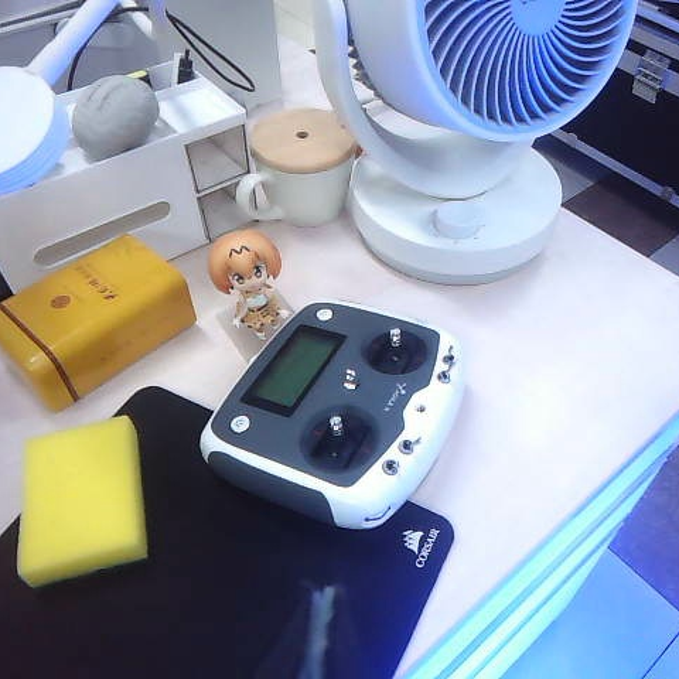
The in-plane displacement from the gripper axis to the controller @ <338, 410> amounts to 1.0 in left and 7.0 in down.
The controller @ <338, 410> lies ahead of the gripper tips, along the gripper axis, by 11.7 in.
